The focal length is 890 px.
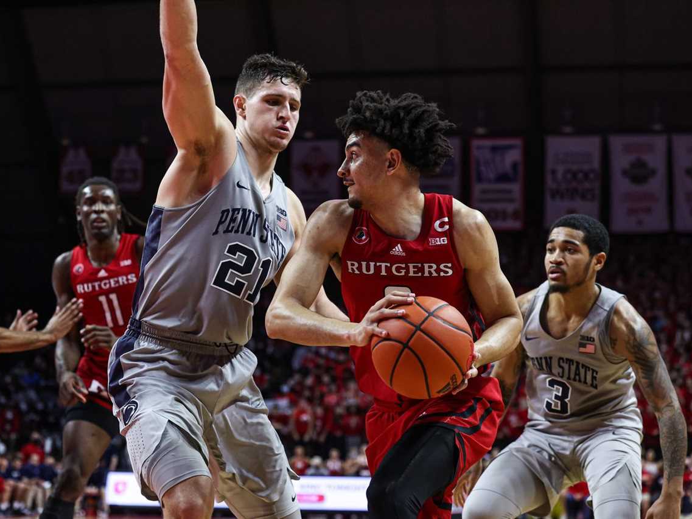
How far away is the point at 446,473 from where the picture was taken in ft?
11.9

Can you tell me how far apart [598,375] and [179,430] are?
2.62 m

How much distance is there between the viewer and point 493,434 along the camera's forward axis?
12.8ft

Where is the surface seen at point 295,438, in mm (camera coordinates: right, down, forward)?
(-851, 3023, 14976)

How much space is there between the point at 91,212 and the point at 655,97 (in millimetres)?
16544

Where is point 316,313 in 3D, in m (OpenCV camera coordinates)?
(-0.13, 0.24, 4.06)

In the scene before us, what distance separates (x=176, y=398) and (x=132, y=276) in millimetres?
2512

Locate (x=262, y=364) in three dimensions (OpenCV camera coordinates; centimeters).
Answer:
(-179, 225, 1907)

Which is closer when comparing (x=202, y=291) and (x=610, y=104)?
(x=202, y=291)

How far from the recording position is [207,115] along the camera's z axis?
362cm

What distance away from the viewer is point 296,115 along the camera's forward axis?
4212 millimetres

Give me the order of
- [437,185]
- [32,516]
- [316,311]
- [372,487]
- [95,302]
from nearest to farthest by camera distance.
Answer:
1. [372,487]
2. [316,311]
3. [95,302]
4. [32,516]
5. [437,185]

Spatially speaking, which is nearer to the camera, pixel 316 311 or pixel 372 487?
pixel 372 487

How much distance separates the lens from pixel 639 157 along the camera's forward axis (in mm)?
18962

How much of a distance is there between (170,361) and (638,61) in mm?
17540

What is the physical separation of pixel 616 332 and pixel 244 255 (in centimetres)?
228

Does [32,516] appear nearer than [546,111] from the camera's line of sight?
Yes

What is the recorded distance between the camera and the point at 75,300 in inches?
233

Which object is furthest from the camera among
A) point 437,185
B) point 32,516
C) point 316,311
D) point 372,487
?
point 437,185

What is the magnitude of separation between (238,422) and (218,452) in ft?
0.53

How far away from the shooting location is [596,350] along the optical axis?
503cm

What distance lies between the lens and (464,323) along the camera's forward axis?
341 centimetres

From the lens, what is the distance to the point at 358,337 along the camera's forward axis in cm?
337
